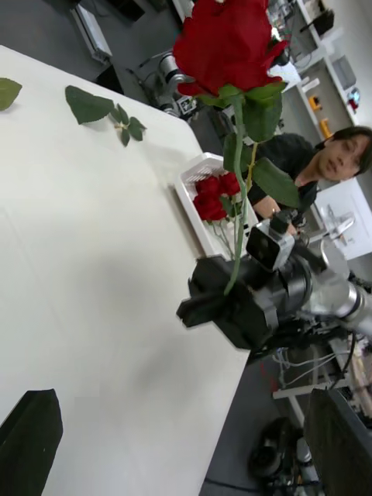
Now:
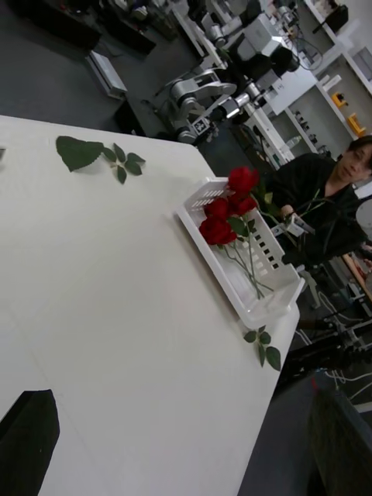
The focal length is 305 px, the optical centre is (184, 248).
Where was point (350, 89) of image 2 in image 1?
[326, 94]
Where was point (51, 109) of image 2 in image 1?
hidden
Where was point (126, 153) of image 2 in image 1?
[129, 117]
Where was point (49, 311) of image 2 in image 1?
[62, 260]
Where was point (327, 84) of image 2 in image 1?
[306, 86]
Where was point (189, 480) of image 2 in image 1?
[179, 430]
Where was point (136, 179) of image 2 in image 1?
[137, 144]
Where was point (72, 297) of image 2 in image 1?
[82, 249]
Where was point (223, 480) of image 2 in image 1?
[206, 433]
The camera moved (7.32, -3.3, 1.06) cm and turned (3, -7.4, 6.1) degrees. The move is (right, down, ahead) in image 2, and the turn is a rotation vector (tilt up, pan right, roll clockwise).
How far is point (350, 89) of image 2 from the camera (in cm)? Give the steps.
In image 1: (326, 94)
Lens distortion: small
Without the rotation = (326, 94) rotated by (-3, 7.4, -6.1) degrees = (355, 87)
Shift in x = 355 - 350 = 5 px, too small to triangulate
Depth by eye ≈ 486.4 cm
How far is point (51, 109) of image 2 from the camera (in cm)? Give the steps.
In image 1: hidden, so can't triangulate
Depth by eye ≈ 185.0 cm
